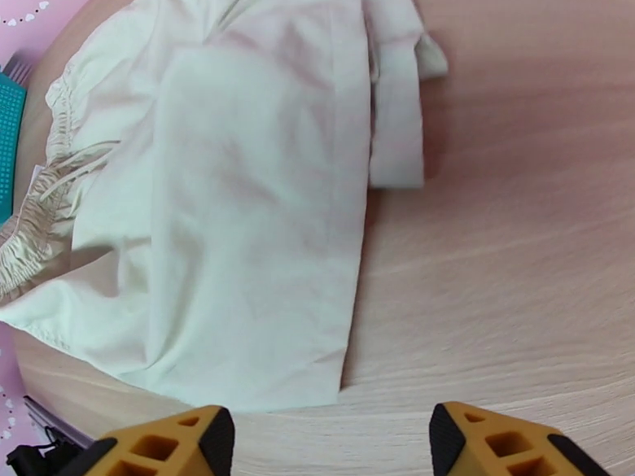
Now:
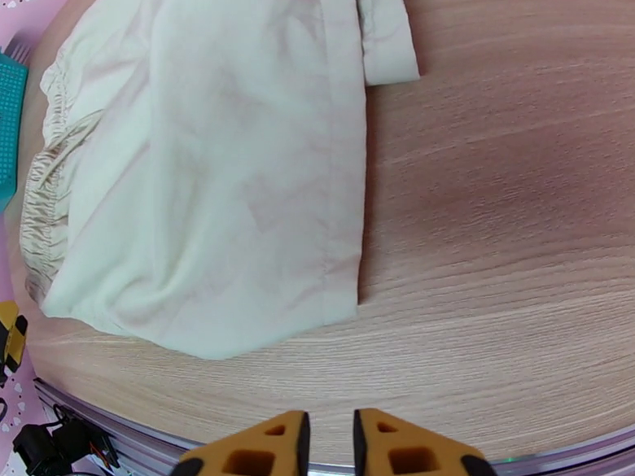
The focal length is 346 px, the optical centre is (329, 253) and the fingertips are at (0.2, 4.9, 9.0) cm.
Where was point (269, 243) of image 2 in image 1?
[262, 329]
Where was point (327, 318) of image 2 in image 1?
[310, 399]
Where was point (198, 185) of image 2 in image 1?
[194, 266]
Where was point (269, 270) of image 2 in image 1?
[261, 351]
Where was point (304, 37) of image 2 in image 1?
[311, 132]
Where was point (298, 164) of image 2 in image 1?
[295, 261]
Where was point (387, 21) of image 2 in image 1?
[401, 121]
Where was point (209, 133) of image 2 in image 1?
[209, 215]
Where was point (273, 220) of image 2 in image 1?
[268, 309]
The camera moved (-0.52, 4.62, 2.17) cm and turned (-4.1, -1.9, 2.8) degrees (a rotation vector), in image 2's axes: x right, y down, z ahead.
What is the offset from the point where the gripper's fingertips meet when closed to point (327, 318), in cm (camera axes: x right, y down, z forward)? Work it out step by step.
In image 1: (310, 399)
Lens distortion: too large to triangulate
Depth ≈ 19.8 cm
Right of the camera = (x - centre x) · depth / focal length = (327 - 329) · 19.8 / 346 = -0.1 cm
Down from the camera = (y - centre y) · depth / focal length = (318 - 253) · 19.8 / 346 = 3.7 cm
Offset = (right, down, depth) - fingertips = (-0.1, 3.7, 19.8) - (0.2, 4.9, 9.0) = (-0.3, -1.2, 10.8) cm
Between the fingers? no
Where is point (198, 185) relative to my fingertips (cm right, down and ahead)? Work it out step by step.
In image 1: (194, 266)
Lens distortion: too large to triangulate
Depth ≈ 20.1 cm
Right of the camera ≈ -8.2 cm
Down from the camera ≈ -4.2 cm
Offset = (right, down, depth) - fingertips = (-8.2, -4.2, 20.1) - (0.2, 4.9, 9.0) = (-8.4, -9.1, 11.1) cm
Between the fingers? no
